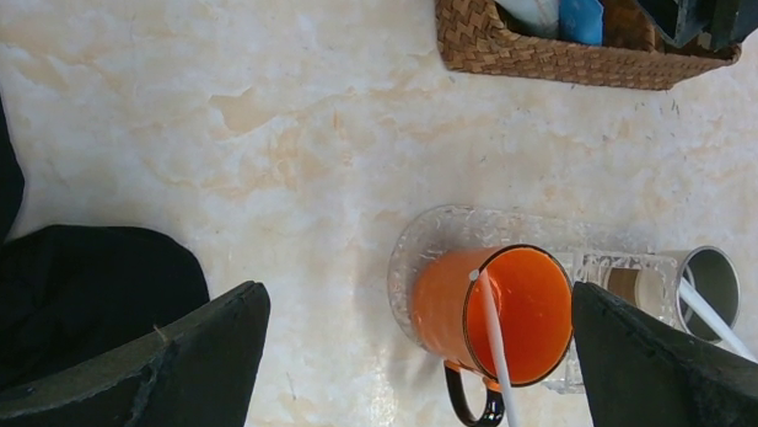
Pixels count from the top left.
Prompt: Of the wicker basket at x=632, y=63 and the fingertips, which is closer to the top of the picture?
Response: the wicker basket at x=632, y=63

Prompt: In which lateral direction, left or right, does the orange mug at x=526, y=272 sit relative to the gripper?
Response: right

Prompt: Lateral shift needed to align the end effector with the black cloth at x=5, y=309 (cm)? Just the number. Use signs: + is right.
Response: -20.3

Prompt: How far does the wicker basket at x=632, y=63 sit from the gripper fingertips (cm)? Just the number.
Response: 36.1

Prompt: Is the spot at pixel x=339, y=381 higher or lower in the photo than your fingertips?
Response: lower

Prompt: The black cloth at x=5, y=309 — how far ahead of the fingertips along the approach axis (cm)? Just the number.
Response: 5.3

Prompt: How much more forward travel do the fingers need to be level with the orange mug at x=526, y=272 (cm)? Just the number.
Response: 13.2

